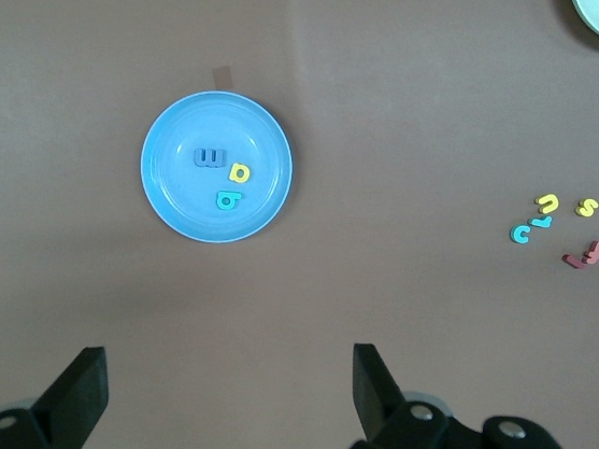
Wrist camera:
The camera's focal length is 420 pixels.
Aligning with the blue plate located at x=215, y=158. Lateral correction? Vertical correction (millimetres)? Leave out the unit. Use signs: + is right and up.
(-47, 76)
Find the depth of the blue plate located at x=215, y=158. Give it in millimetres. Leave out the unit.
560
